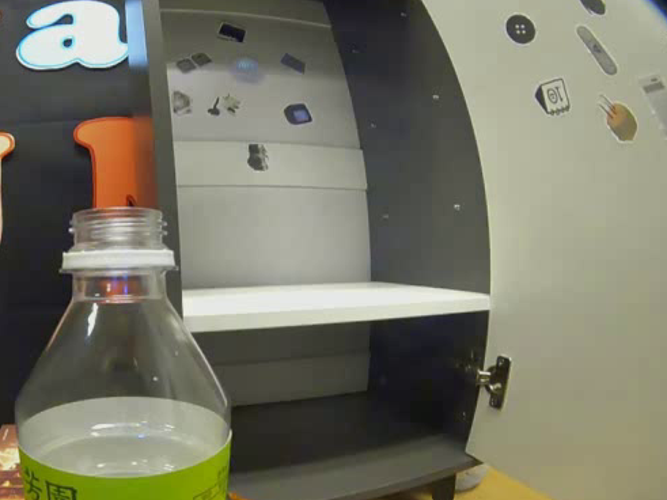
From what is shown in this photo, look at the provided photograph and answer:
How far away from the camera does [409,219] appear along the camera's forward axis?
2.017ft

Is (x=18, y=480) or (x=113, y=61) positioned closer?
(x=18, y=480)

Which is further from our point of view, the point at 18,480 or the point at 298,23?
the point at 298,23

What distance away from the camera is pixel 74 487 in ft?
0.233

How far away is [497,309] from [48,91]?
0.780 metres

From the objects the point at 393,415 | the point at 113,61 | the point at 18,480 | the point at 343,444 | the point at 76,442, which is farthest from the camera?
the point at 113,61

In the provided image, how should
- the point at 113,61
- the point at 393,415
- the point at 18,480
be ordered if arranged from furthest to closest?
1. the point at 113,61
2. the point at 393,415
3. the point at 18,480

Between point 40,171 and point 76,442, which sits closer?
point 76,442

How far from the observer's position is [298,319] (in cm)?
33.4

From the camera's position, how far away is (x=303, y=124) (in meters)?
0.716

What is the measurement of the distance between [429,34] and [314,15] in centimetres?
31.5

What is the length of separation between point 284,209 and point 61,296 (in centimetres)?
40.8

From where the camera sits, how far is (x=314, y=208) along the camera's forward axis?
66.9 centimetres

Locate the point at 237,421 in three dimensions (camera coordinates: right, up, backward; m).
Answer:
(-0.110, -0.247, -0.505)

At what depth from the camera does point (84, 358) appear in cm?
8.6

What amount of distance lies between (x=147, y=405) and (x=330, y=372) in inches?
22.62

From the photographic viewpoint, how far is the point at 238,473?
14.73 inches

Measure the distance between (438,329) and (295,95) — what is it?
0.473 m

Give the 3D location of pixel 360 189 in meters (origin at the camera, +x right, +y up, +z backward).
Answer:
(0.049, 0.108, -0.705)

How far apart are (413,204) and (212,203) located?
28.5cm

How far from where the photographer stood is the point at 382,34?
62.2cm

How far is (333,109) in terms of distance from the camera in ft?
2.445

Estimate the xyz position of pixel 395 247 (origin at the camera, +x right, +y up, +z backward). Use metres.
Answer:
(0.094, 0.005, -0.642)
